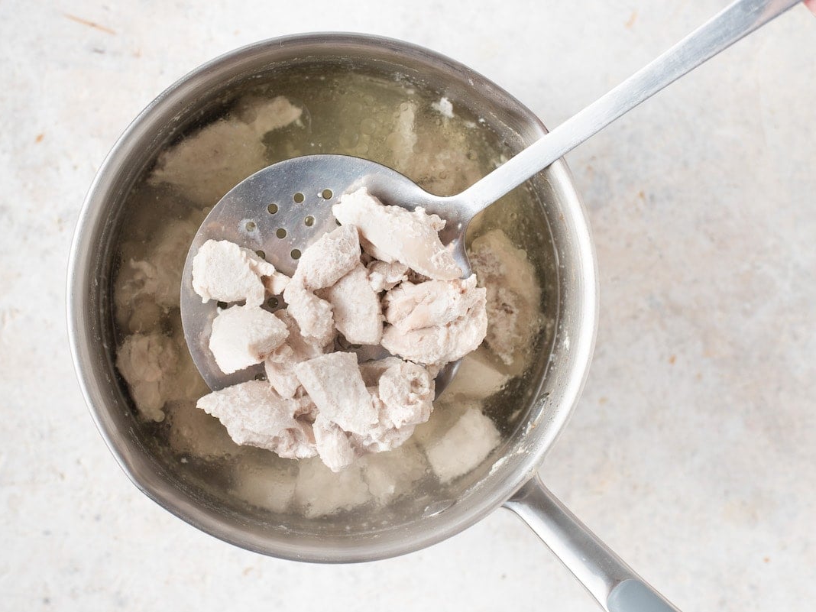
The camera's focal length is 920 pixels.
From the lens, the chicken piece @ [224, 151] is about 31cm away.
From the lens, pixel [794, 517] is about 34cm away.
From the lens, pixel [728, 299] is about 34cm away.
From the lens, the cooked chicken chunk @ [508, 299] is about 32cm away.
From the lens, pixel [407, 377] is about 29cm away.
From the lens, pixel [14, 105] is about 32cm away.
